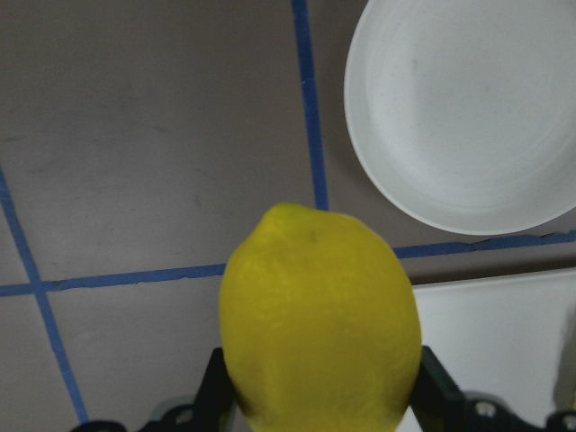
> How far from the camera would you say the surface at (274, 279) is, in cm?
12.3 cm.
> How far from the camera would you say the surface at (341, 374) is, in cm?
12.1 cm.
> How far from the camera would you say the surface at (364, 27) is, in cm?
25.2 cm.
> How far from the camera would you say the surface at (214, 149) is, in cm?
30.3 cm.
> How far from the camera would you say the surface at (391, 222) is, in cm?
32.0 cm.
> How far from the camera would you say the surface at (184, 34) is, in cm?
27.8 cm.
